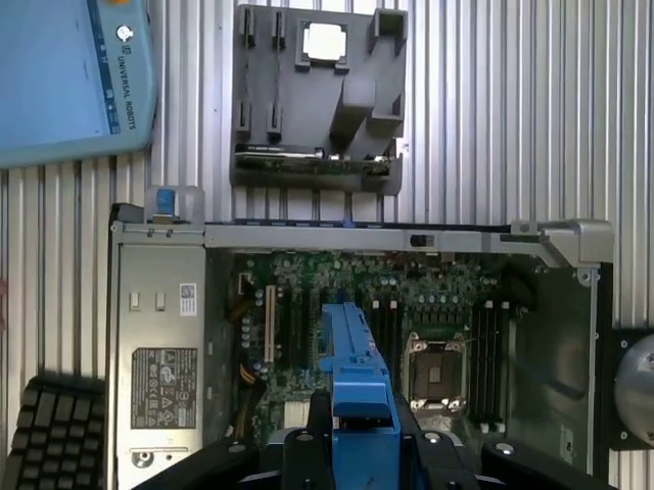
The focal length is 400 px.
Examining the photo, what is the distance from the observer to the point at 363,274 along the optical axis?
0.479 metres

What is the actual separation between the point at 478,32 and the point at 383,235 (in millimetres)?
352

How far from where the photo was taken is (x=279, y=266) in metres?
0.470

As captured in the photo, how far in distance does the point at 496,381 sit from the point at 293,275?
27.9cm

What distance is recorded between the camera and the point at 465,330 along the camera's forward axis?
0.487 m

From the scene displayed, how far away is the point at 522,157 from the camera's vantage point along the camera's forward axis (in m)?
0.508

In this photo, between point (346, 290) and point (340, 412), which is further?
point (346, 290)

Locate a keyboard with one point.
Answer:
(51,430)

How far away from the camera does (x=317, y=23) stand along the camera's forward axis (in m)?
0.465

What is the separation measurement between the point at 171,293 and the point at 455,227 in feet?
1.091

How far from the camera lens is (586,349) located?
35.5 cm

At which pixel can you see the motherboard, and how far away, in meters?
(429, 305), 0.484 meters

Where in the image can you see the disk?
[352,358]

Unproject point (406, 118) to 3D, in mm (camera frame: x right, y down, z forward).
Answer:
(99, -162, 496)

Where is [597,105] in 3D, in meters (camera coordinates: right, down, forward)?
(0.353, -0.188, 0.518)

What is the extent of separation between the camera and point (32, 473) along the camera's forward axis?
440 millimetres

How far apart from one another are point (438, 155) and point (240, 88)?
0.828 ft

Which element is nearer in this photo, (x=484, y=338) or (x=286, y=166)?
(x=286, y=166)

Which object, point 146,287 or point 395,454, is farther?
point 146,287

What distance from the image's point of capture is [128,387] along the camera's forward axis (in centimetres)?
31.4
